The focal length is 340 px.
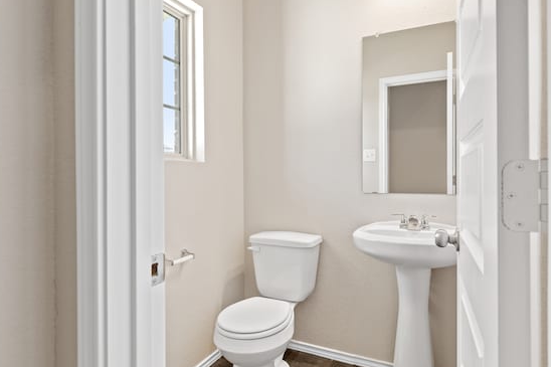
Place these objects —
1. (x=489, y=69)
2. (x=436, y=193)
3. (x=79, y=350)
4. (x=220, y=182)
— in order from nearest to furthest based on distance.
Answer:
(x=489, y=69) → (x=79, y=350) → (x=436, y=193) → (x=220, y=182)

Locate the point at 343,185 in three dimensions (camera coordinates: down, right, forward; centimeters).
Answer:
(1, 41, 204)

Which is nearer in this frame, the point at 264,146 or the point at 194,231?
the point at 194,231

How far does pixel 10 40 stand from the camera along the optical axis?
2.10 feet

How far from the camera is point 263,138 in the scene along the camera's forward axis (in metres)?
2.30

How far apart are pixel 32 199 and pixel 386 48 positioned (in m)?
1.83

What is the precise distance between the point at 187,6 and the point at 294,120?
87cm

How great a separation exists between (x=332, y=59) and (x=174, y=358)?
1891mm

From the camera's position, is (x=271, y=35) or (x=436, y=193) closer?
(x=436, y=193)

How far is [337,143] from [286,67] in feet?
1.99

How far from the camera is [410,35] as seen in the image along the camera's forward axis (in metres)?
1.85

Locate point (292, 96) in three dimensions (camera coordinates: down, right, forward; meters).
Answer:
(-0.56, 0.11, 2.19)

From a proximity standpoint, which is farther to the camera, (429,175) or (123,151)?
(429,175)

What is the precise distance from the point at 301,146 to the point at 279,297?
0.93 metres

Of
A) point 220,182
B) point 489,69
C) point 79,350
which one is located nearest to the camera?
point 489,69

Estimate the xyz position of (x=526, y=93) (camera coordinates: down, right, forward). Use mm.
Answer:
(-123, 341, 452)

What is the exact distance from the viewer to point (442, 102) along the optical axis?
1.78 m

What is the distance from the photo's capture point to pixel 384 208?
1.93 m

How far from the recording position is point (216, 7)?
211 centimetres

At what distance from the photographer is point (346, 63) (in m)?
2.03

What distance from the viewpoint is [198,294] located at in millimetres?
1947

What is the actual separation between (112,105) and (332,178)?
1.57 meters

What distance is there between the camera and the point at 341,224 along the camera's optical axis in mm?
2044
